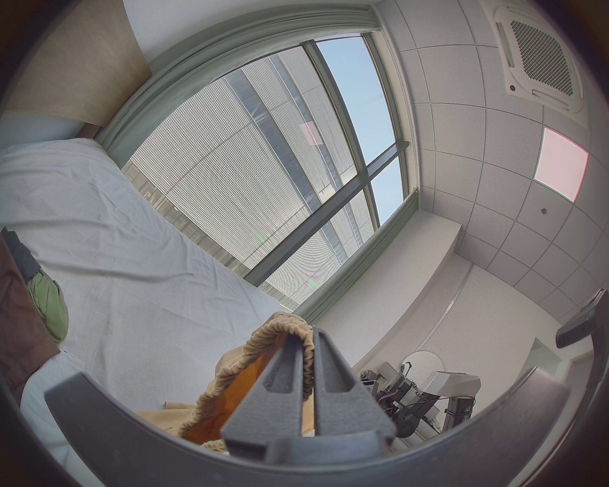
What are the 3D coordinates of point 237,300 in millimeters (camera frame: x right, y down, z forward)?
(-403, 339, 915)

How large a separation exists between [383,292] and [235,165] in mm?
2121

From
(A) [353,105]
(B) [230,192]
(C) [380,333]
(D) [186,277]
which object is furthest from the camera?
(C) [380,333]

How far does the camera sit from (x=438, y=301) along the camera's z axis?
2068 millimetres

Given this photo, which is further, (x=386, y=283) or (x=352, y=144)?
(x=386, y=283)

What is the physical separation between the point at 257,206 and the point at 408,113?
2069mm

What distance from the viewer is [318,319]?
2.045 meters

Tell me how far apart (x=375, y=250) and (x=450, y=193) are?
4.616 ft

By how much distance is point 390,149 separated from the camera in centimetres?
184.7

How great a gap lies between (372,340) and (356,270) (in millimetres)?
889

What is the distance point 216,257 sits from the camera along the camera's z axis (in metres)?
1.255

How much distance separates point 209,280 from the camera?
0.810 meters

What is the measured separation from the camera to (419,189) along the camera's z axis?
7.136ft

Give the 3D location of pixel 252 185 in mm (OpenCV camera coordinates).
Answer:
(-395, -454, 1194)

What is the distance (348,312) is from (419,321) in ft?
4.104

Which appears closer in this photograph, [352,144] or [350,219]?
[352,144]

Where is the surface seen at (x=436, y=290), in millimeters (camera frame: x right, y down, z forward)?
(2161, 767, 2167)

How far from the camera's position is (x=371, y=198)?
6.220 ft

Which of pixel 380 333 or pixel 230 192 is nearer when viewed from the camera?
pixel 230 192

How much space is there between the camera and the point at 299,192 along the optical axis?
1.452 m

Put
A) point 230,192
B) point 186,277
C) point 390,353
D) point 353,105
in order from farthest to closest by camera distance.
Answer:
point 390,353 → point 353,105 → point 230,192 → point 186,277

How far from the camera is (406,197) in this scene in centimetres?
222.3

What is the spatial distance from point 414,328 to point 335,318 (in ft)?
4.289
